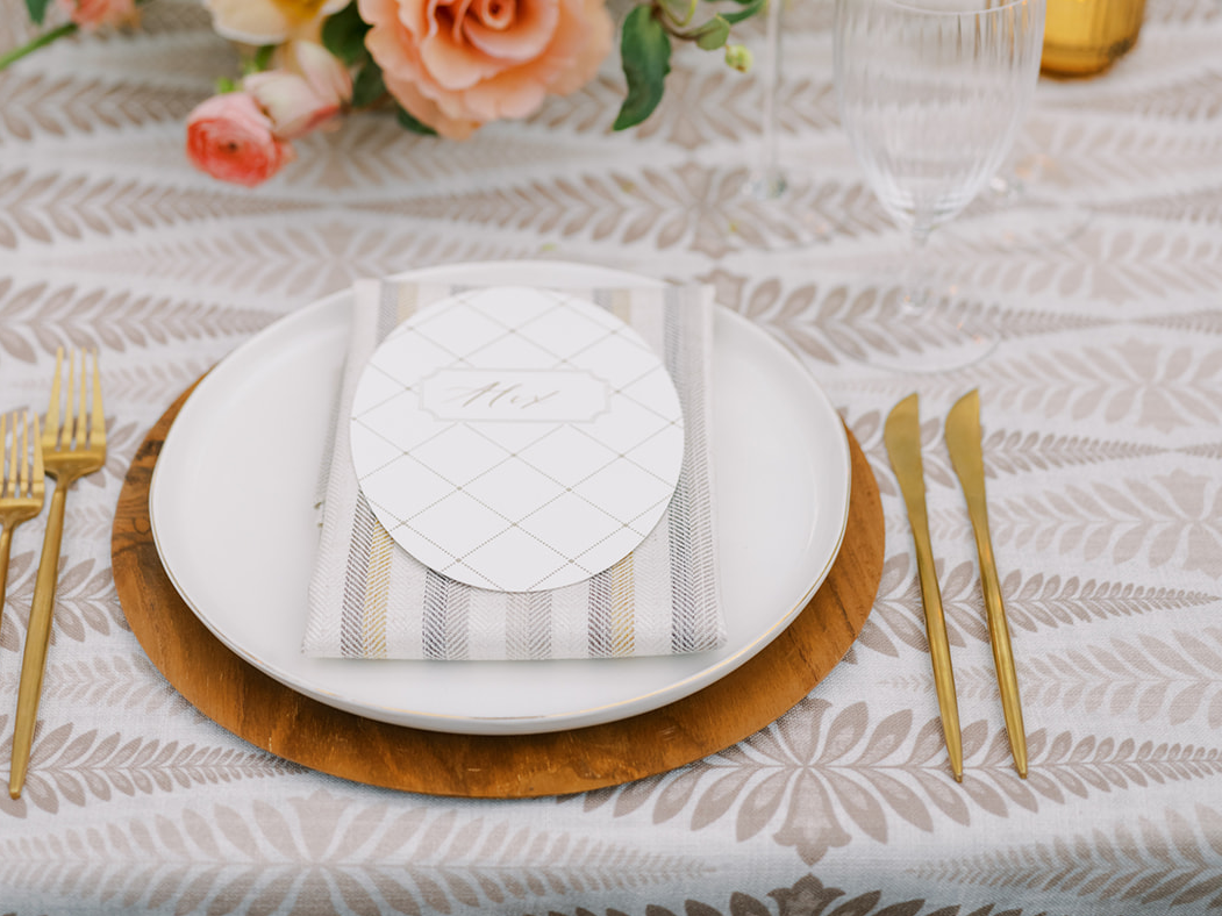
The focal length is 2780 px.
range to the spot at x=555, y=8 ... 122.6 cm
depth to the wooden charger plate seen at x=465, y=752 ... 101.7 cm
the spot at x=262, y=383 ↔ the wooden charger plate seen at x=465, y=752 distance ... 20.8 cm
